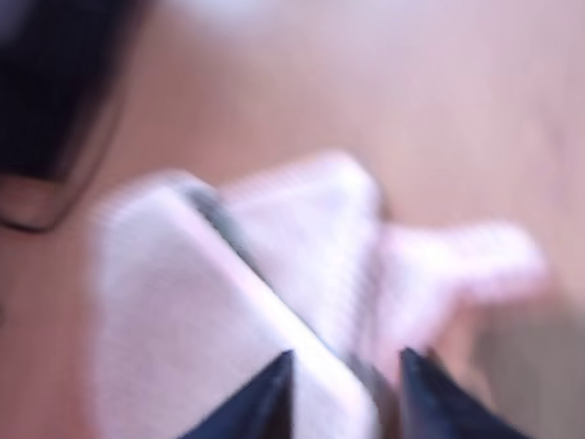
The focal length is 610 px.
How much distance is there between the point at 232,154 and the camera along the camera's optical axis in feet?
1.201

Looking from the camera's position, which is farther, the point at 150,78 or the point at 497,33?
the point at 150,78

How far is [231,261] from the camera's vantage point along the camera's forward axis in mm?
306

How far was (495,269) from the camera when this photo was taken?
0.243 metres

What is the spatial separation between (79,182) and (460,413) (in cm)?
39.9

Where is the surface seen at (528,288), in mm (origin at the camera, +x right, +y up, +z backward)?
(92, -27, -235)

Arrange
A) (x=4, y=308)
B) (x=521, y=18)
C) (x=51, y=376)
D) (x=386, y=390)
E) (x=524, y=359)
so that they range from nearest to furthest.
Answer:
(x=524, y=359), (x=386, y=390), (x=521, y=18), (x=51, y=376), (x=4, y=308)

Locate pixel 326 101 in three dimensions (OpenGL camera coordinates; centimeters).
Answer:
(1.9, 6.4, -33.6)

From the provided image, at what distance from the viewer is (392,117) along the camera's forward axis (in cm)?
30.3

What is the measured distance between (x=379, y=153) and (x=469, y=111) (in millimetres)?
47

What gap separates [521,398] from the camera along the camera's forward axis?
22.2cm

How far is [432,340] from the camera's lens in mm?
250

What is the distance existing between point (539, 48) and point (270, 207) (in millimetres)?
151

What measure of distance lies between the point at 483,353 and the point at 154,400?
6.02 inches

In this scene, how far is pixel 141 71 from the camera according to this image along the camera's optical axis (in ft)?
1.504

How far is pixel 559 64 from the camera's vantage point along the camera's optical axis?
263 millimetres

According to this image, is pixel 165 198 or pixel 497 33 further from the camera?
pixel 165 198
